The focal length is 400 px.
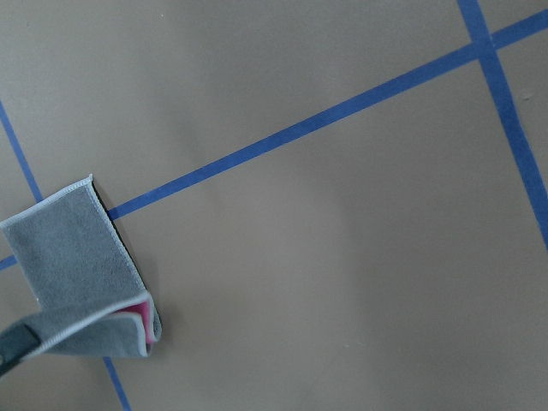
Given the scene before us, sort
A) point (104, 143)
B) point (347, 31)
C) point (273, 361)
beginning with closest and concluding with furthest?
point (347, 31), point (273, 361), point (104, 143)

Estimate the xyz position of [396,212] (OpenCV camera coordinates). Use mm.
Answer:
(85, 6, 273)

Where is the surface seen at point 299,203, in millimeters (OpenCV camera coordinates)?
(19, 0, 297)

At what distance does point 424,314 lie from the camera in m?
0.279

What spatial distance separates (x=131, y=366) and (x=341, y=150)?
29.0 cm

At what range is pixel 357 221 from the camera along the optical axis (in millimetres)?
284

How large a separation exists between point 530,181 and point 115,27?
0.329 metres

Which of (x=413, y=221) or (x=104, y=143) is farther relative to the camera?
(x=104, y=143)

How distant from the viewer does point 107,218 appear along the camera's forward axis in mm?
362

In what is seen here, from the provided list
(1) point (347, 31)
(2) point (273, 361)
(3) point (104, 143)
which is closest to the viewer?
(1) point (347, 31)

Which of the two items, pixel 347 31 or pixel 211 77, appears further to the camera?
pixel 211 77

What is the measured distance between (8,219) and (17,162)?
0.064 meters

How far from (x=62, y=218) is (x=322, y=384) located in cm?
28.3

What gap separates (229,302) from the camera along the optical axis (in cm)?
33.3

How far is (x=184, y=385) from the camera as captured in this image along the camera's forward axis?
0.365 meters

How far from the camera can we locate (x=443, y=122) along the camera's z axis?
0.254 metres

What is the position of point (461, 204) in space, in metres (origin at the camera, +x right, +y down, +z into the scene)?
(0.123, 0.000, 0.258)

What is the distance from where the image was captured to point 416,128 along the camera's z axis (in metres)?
0.260

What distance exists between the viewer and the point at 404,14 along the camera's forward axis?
0.251 meters

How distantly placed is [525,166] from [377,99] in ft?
0.328

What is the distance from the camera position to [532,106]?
235 mm

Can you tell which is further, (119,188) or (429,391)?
(119,188)
